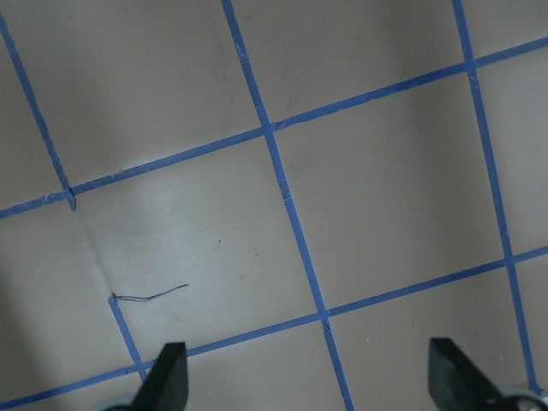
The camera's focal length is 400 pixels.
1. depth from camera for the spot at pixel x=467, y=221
About 478 mm from the camera.
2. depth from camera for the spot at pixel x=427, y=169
About 466 mm from the camera.
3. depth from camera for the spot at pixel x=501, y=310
About 500 mm from the camera.
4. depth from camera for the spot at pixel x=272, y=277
About 490 mm from the camera.
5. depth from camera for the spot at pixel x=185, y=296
About 494 mm from the camera.
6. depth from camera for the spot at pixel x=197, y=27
About 435 mm from the camera.
